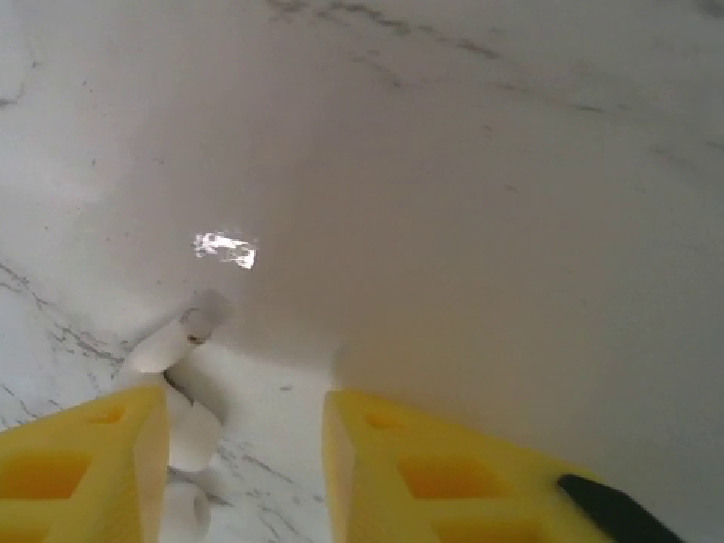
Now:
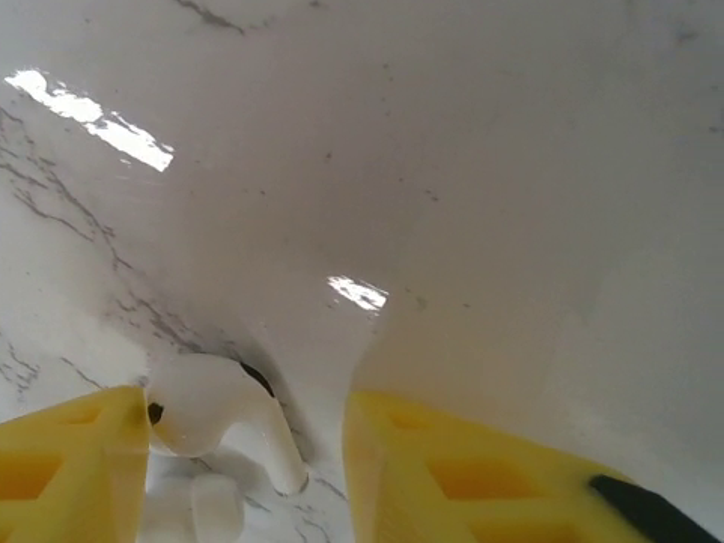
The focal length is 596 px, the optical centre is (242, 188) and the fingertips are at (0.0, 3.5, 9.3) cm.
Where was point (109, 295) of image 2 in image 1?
[47, 332]
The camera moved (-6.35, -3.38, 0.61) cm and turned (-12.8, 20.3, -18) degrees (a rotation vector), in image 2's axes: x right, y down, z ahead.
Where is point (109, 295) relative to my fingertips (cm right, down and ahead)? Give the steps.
Same point in image 1: (47, 332)
Lens distortion: small
With the camera's turn undone = (47, 332) rotated by (12.8, -20.3, 18) degrees = (-244, 95)
Parallax in x = -244 - 109 = -353 px
Pixels from centre = -244 - 242 = -486 px
Depth = (focal length × move right - pixels from centre × move ahead) / parallax = (596 × (-6.35) - (-486) × 0.61) / (-353) = (-3784.6 - (-296.46)) / (-353) = -3488.14 / (-353) = 9.9 cm
Right of the camera = (x - centre x) × depth / focal length = (109 - 242) × 9.9 / 596 = -2.2 cm
Down from the camera = (y - centre y) × depth / focal length = (295 - 188) × 9.9 / 596 = 1.8 cm
Offset = (right, down, depth) - fingertips = (-2.2, 1.8, 9.9) - (0.0, 3.5, 9.3) = (-2.2, -1.7, 0.6) cm
Is that point where the fingertips would close? maybe
